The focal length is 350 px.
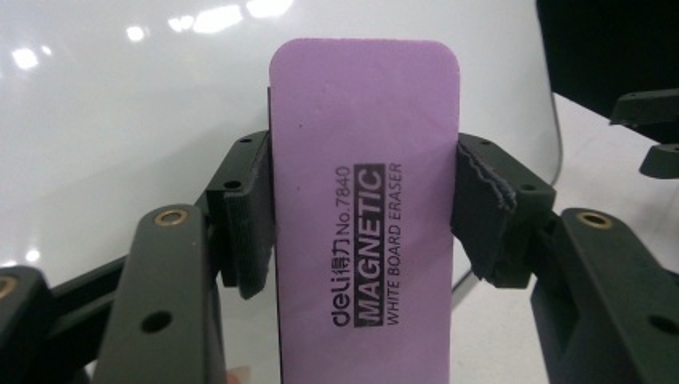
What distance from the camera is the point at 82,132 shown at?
10.5 cm

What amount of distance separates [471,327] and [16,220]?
243mm

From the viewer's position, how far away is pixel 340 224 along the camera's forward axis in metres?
0.10

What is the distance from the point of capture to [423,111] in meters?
0.10

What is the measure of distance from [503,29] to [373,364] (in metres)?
0.24

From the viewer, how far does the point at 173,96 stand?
0.394 ft

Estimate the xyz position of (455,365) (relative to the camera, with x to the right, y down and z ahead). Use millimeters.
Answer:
(73, 109, 218)

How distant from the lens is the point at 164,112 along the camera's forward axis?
4.67 inches

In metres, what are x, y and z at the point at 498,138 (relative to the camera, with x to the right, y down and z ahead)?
(0.113, -0.038, 0.247)

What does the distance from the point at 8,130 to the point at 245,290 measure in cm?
8.2

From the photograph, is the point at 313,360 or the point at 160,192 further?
the point at 160,192

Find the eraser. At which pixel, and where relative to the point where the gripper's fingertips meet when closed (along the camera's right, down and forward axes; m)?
(364, 216), offset (0.002, 0.012, -0.010)

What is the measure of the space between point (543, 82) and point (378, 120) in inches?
10.21

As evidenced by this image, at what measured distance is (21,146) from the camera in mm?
98

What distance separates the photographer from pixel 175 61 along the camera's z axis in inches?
4.72

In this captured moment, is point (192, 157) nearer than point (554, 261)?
No

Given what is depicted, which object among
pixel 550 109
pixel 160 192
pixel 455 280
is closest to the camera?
pixel 160 192

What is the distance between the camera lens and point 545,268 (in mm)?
70
